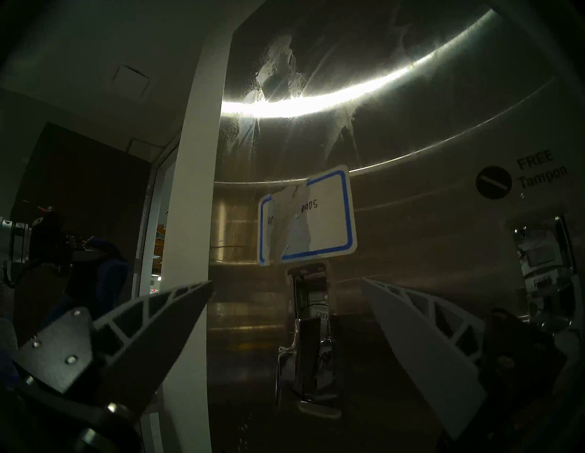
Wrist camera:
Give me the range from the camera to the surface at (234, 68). about 31.5 cm
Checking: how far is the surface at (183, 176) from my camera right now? about 49.3 cm
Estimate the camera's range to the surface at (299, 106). about 19.0 cm
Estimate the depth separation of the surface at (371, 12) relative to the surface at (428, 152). about 4.7 cm
